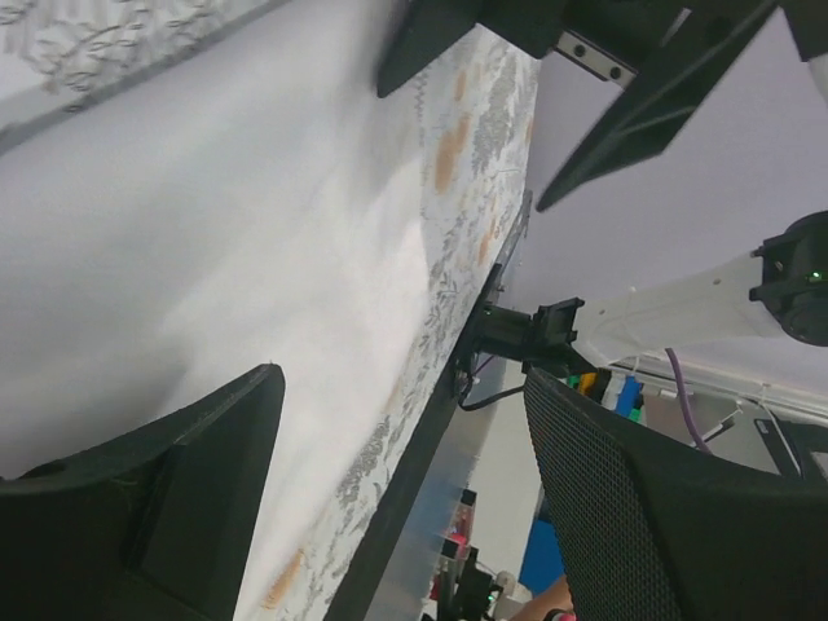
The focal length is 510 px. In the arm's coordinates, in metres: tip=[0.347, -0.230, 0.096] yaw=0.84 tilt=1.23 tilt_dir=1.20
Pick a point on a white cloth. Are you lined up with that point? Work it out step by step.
White cloth: pixel (214, 225)
Going straight down, the gripper lands at: (201, 327)
Error right in the picture ≈ 0.014 m
Error up in the picture ≈ 0.033 m
Picture right, in the arm's axes = (cos(yaw), sin(yaw)) = (cos(0.84), sin(0.84)) = (0.667, 0.745)
Picture up, in the arm's axes = (-sin(yaw), cos(yaw)) = (-0.745, 0.667)
Move = error right * picture right + error up * picture up = 0.014 * (0.667, 0.745) + 0.033 * (-0.745, 0.667) = (-0.015, 0.032) m
New position = tip + move = (0.347, -0.230) + (-0.015, 0.032) = (0.332, -0.198) m
Length of the move = sqrt((-0.015)^2 + 0.032^2) = 0.035 m
Lined up (within 0.02 m)? 0.035 >= 0.02, so no
